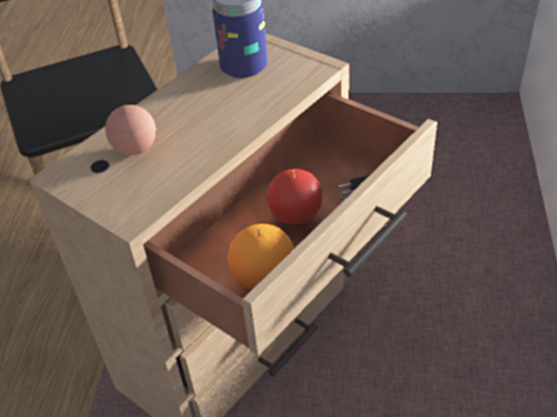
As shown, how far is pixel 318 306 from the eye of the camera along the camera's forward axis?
1.168 meters

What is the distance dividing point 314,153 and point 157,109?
8.67 inches

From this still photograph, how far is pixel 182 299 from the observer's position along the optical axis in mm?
802

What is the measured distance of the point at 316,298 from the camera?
1.148m

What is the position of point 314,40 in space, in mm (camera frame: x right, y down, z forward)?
(76, -354, 1563)

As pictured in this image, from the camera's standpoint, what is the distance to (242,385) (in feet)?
3.488

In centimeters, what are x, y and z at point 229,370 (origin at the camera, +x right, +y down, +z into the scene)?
(-6.9, 22.8, 101.2)

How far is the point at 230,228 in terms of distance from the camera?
89.0 cm

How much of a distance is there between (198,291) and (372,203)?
222 millimetres

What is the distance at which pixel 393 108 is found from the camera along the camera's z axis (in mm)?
1596

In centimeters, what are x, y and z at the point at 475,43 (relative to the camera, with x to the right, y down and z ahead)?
(40.6, -34.0, 153.6)

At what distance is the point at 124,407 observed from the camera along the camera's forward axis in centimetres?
109.4

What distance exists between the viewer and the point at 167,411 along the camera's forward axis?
1.013 metres

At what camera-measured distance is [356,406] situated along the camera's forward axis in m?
1.074
